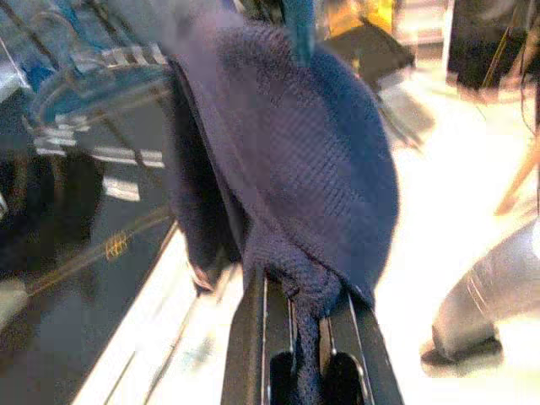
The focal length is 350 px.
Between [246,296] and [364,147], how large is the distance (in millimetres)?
43

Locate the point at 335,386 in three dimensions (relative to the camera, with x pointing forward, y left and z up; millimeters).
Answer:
(69, -13, -37)

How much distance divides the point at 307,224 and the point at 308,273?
0.45 inches

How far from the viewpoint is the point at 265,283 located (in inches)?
3.05

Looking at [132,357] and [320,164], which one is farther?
[132,357]

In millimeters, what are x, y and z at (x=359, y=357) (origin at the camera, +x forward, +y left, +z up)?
(64, -17, -30)

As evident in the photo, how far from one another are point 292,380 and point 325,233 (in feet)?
0.103

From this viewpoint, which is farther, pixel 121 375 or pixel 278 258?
pixel 121 375

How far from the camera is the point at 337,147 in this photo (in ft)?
0.247

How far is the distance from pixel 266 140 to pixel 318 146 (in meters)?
0.013

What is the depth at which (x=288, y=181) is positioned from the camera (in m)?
0.080

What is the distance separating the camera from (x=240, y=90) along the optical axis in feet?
0.266

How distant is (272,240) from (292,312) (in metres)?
0.018

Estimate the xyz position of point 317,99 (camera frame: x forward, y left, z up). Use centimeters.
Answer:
(7.4, -1.0, 2.2)

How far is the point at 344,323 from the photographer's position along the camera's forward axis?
0.071m

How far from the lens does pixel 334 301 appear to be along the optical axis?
0.241 feet

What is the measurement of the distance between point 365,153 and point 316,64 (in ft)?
0.073

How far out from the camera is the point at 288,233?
8.2cm

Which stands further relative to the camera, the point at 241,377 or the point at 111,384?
the point at 111,384

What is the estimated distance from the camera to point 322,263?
77 mm

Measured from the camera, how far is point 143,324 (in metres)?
1.086
